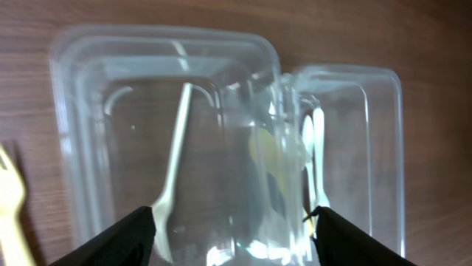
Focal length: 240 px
<question>Suppose the white plastic fork near (163, 206) and the yellow fork near (17, 254) swapped spots. In the image, which side of the white plastic fork near (163, 206) would the yellow fork near (17, 254) then be on: left or right?</question>
<answer>right</answer>
<question>Suppose the yellow fork near (17, 254) stays put and the white plastic fork near (163, 206) gets nudged away from it. Seen from the camera, does the white plastic fork near (163, 206) slide right or left?</question>
<answer>right</answer>
